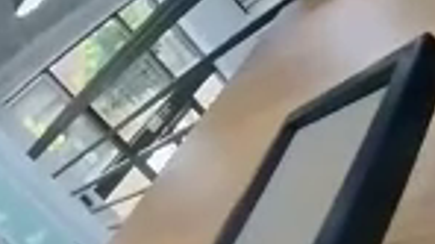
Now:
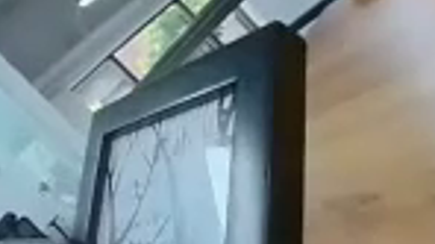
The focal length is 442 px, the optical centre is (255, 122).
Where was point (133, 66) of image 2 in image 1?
[69, 81]
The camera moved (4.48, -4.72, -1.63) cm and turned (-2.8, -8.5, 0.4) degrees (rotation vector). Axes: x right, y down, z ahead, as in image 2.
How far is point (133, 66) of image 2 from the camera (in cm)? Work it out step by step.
Match in image 1: (69, 81)
Lens distortion: too large to triangulate
Depth ≈ 580.0 cm
